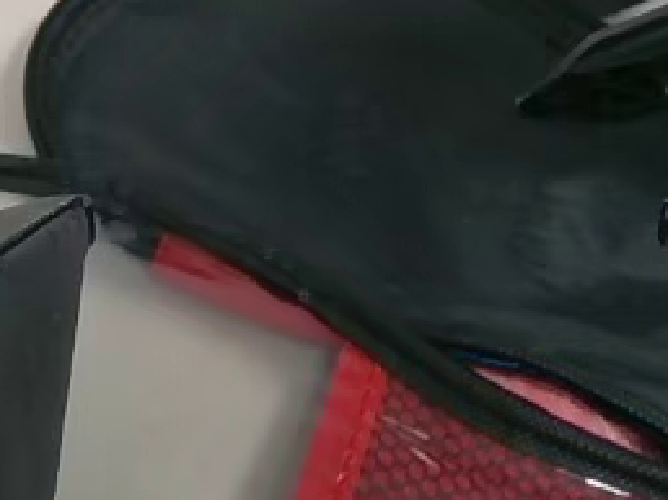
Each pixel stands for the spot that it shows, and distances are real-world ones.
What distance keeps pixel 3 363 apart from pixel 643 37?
0.858ft

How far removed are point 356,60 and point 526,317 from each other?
0.109 meters

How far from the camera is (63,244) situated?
0.312 ft

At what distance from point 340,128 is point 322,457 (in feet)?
0.365

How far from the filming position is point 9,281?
0.078 metres

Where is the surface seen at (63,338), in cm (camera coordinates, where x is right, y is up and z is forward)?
(-2.5, -0.8, 9.5)

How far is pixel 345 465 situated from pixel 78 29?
17.5cm

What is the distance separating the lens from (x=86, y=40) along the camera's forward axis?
0.325 meters

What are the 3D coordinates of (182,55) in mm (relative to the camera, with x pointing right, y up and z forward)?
(-49, 63, 325)

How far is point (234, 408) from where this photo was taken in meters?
0.252

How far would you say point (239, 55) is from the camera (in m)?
0.327

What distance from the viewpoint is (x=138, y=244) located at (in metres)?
0.277

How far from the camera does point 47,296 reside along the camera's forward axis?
9.0cm

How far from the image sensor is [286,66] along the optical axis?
32.6 centimetres

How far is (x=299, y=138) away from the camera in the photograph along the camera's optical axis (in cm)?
30.5

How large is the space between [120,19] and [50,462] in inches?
10.52

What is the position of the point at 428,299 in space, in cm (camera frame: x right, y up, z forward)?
(2.4, -1.2, 26.9)

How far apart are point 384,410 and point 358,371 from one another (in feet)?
0.041
